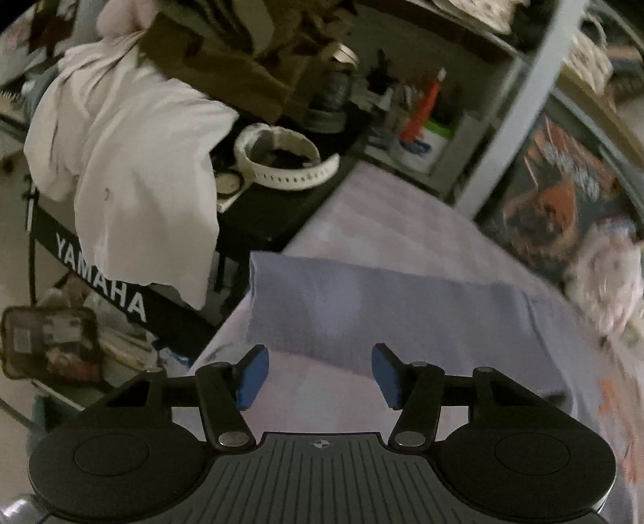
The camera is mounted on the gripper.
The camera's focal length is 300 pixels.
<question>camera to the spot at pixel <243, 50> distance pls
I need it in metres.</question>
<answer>0.221</answer>
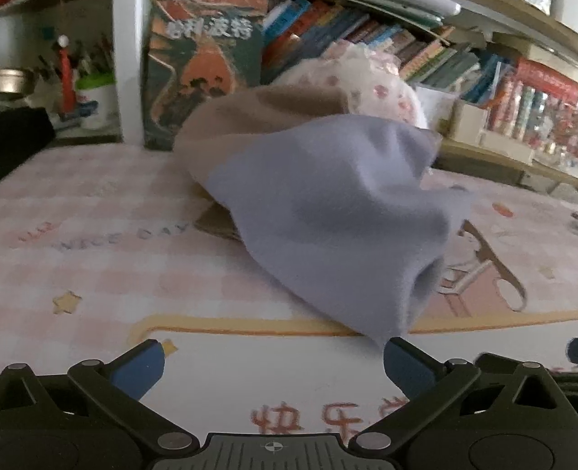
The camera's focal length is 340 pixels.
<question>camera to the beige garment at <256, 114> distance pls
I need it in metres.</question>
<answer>0.363</answer>
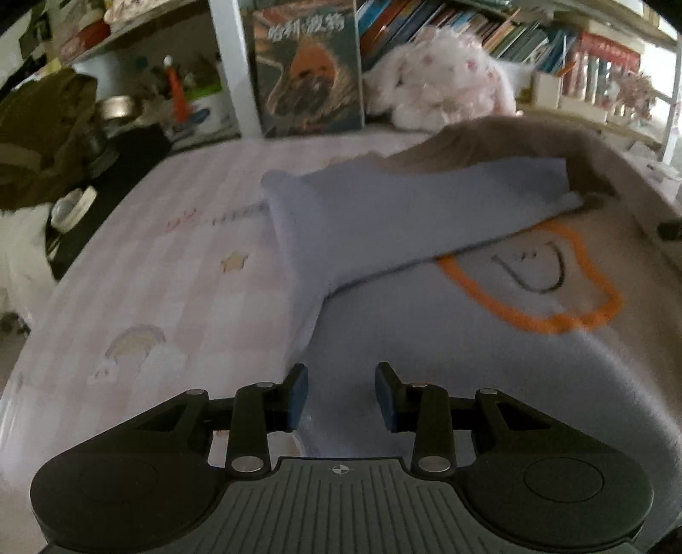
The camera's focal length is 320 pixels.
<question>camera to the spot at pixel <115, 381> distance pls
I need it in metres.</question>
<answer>0.190</answer>
